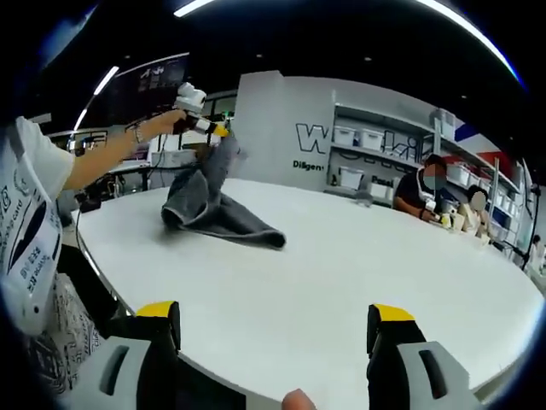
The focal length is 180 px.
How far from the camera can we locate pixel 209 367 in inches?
4.25

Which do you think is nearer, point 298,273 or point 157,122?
point 298,273

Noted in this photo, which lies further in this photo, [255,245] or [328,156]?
[328,156]

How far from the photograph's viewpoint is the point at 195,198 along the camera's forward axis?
34.9 centimetres

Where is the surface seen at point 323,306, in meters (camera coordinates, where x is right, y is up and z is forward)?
(0.061, -0.107, 0.197)

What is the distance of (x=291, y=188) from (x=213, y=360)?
3.483 feet

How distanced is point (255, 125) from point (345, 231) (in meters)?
2.745

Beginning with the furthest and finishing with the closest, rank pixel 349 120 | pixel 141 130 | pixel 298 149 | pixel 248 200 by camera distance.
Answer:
1. pixel 298 149
2. pixel 349 120
3. pixel 248 200
4. pixel 141 130

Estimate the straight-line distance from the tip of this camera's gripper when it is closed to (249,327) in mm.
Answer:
75

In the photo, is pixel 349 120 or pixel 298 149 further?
pixel 298 149

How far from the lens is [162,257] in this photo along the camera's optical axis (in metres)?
0.251

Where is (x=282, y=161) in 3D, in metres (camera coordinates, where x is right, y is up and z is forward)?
(0.136, 0.912, 2.757)

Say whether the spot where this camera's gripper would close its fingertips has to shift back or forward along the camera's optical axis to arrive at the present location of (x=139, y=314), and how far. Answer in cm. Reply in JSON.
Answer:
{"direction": "back", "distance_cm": 6.0}

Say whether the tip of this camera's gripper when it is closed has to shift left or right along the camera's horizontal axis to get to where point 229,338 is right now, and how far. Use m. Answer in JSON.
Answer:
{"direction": "left", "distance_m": 0.055}

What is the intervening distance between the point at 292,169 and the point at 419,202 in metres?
2.078

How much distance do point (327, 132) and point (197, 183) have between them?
8.674 feet

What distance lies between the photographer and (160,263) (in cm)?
23.5

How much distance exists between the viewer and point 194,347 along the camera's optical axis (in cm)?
12.5

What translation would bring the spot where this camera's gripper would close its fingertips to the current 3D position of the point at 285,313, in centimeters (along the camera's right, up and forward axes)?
(0.1, -5.1, 5.7)

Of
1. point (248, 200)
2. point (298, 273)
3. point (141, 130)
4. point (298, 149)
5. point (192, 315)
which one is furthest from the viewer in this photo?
point (298, 149)

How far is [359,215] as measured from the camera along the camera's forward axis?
66.6cm

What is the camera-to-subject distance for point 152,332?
0.058 m

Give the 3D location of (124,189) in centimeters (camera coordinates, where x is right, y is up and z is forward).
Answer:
(-216.3, 43.6, 191.2)

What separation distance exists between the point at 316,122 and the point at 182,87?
260.7 centimetres

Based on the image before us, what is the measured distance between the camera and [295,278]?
0.813 ft

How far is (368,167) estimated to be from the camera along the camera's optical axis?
2.310m

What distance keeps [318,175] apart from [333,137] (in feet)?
2.415
